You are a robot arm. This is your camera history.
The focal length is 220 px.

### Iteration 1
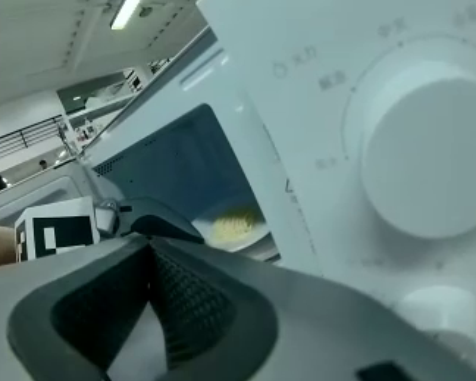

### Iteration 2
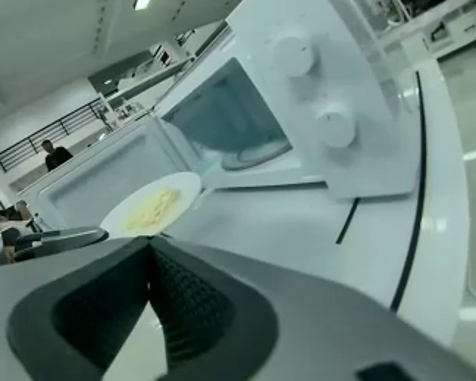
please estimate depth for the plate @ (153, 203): 27.6 cm
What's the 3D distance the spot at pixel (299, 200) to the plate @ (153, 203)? 20.5 cm
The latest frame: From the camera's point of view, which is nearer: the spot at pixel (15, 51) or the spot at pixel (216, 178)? the spot at pixel (216, 178)
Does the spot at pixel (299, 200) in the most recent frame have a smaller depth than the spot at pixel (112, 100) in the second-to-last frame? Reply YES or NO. YES
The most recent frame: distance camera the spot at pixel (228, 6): 372.9 cm
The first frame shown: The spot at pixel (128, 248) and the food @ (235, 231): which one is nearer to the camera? the spot at pixel (128, 248)
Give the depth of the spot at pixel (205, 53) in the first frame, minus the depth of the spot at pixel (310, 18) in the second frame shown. -5.2 cm
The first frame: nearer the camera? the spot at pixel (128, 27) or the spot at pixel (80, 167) the spot at pixel (80, 167)
